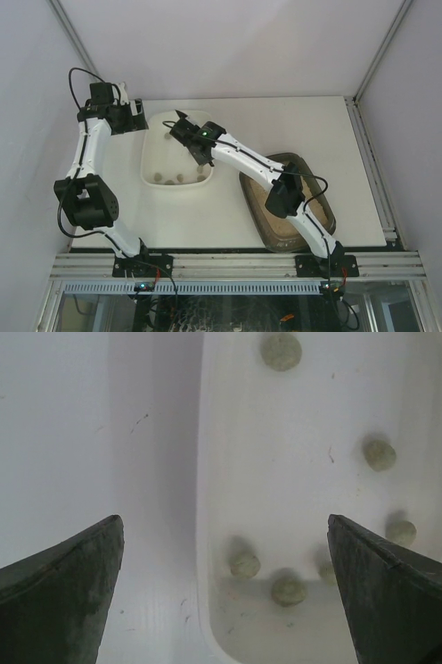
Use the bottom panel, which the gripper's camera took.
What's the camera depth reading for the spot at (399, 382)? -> 33.9 cm
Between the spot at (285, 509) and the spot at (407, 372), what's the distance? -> 18.5 cm
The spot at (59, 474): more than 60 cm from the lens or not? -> no
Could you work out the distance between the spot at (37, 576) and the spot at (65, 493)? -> 26.1 cm
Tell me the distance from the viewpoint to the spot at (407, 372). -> 33.7 cm
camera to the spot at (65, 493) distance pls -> 32.6 cm
